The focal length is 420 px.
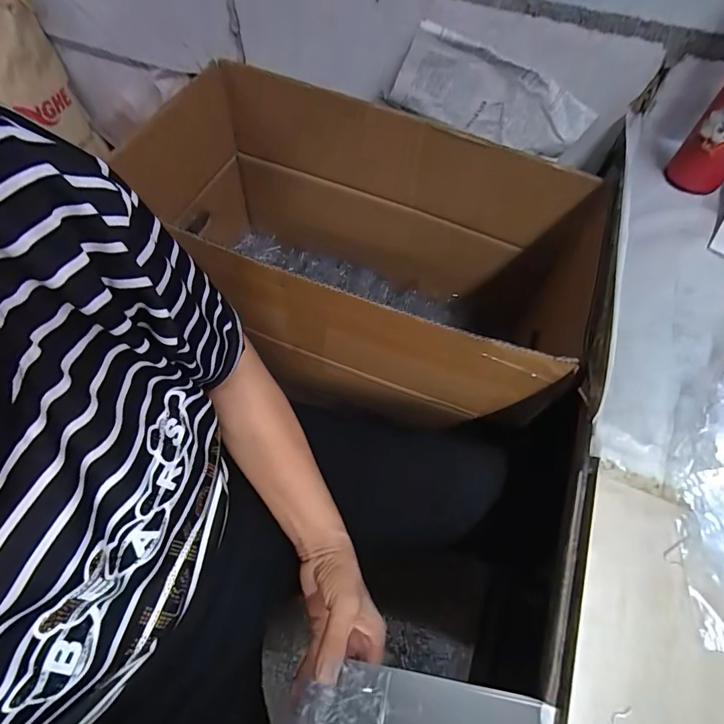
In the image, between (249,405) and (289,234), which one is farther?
(289,234)

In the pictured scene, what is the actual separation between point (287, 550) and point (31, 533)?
263 mm

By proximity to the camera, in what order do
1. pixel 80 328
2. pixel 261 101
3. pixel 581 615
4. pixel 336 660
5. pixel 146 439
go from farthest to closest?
pixel 261 101, pixel 336 660, pixel 581 615, pixel 146 439, pixel 80 328

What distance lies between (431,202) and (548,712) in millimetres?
665

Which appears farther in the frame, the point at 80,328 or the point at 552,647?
the point at 552,647

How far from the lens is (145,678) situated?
38.0cm

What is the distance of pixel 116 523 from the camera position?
0.834ft

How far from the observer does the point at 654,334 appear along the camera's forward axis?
0.430 metres

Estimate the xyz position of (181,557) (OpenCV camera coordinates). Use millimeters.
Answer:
(-132, 143, 310)

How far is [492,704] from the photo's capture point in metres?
0.295

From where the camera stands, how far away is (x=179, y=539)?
30.9 cm

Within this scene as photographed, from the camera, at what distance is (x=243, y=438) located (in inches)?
16.42

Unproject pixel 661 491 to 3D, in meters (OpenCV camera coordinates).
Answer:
(0.247, 0.106, 0.347)

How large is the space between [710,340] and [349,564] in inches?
16.17

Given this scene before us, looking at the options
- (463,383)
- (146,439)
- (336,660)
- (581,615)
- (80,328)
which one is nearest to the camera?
(80,328)

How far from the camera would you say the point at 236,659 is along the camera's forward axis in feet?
1.316

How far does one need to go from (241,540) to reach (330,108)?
0.598 meters

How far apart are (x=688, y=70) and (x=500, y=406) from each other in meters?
0.534

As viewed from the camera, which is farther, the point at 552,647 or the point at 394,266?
the point at 394,266

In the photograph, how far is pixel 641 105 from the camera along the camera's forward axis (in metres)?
0.614

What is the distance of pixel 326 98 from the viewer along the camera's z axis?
2.004 ft

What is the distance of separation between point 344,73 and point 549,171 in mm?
416

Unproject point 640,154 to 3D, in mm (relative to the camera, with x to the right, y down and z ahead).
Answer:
(399, -297, 604)
